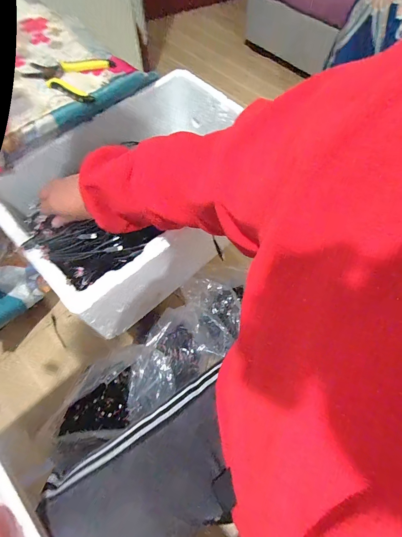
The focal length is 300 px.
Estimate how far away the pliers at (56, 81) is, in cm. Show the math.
Edge pixels: (30, 66), (116, 66)
Physical size parallel to the image plane: about 16.3 cm
Size in pixels = 116 - 30 = 86 px
Distance = focal length * physical size / size in pixels = 300 * 16.3 / 86 = 56.9 cm
